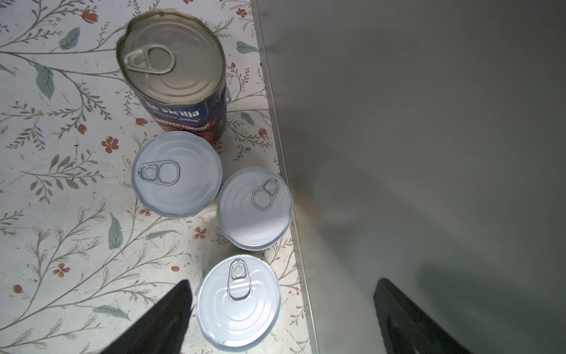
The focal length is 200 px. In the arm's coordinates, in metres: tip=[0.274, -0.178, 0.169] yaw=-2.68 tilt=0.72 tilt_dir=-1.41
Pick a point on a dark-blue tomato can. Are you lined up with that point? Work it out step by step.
Dark-blue tomato can: at (174, 67)
Spot straight below the gripper: (254, 258)
Error right in the image ~ -0.070 m
Error up in the image ~ 0.139 m
Image right, in the arm's axes = (cos(yaw), sin(yaw)) = (cos(-2.68), sin(-2.68)) = (-0.895, -0.445)
Image up, in the arm's axes = (-sin(yaw), cos(yaw)) = (0.445, -0.895)
Move = error right * image right + error up * image up = -0.070 * (-0.895, -0.445) + 0.139 * (0.445, -0.895) = (0.125, -0.093) m
Goal = tip + move = (0.274, -0.178) + (0.125, -0.093) = (0.399, -0.271) m
Distance to move = sqrt(0.125**2 + (-0.093)**2) = 0.156 m
Lined up (within 0.02 m)? 0.156 >= 0.02, so no
